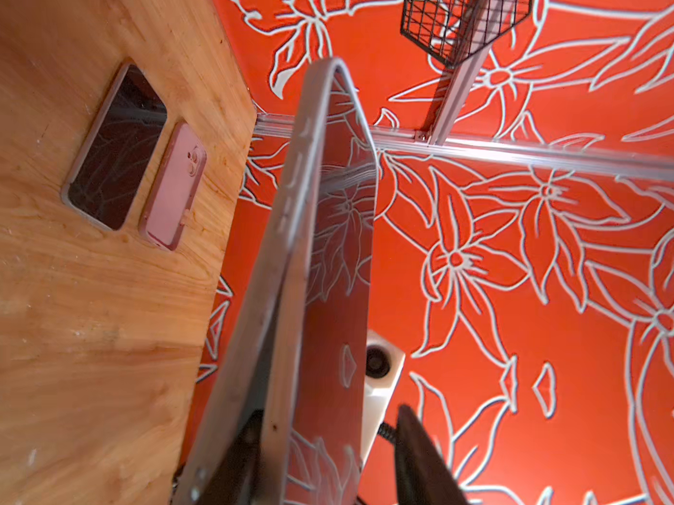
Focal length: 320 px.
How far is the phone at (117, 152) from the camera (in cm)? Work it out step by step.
Actual span: about 14.7 cm
Endpoints: (87, 218), (149, 83)
Span in the image = sqrt((149 - 87)^2 + (218 - 83)^2) = 149 px
Depth = focal length * actual span / span in the image = 320 * 14.7 / 149 = 31.6 cm
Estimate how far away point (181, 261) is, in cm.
46.6
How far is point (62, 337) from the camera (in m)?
0.289
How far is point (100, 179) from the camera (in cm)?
29.8
